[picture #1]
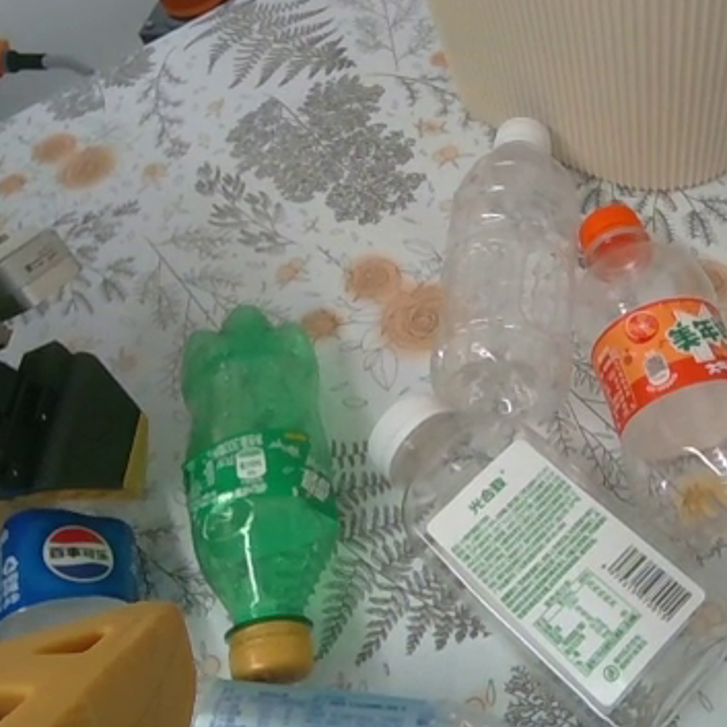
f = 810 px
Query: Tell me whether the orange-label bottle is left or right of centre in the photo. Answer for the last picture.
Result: right
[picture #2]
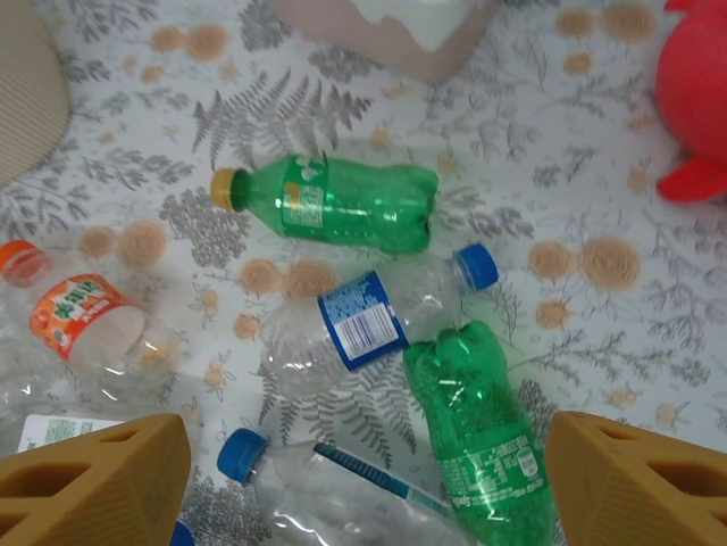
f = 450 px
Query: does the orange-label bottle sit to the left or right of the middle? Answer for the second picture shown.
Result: left
